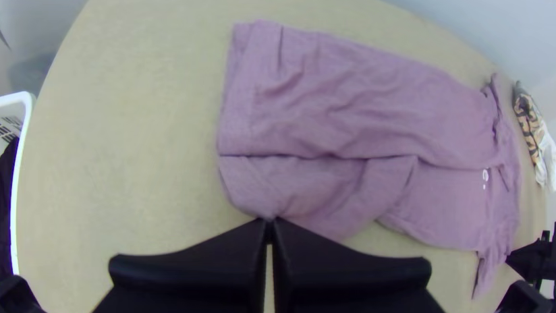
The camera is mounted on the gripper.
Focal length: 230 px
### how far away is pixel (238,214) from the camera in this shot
The depth is 187 mm.

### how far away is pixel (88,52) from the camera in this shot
The depth is 199 mm.

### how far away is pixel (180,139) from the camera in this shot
The depth is 195 mm.

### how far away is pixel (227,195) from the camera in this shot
The depth is 190 mm.

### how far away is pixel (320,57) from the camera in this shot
The depth is 224 mm.

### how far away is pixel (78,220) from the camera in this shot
The depth is 155 mm.

